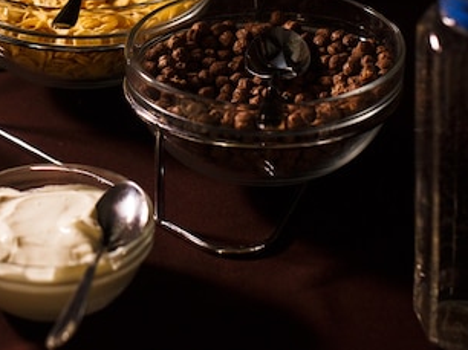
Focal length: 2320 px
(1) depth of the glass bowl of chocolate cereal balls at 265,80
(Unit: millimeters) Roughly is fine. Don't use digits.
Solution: One thousand one hundred eighty-three millimetres
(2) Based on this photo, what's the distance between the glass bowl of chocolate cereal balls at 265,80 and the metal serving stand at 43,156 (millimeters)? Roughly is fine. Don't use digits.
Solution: One hundred thirty-nine millimetres
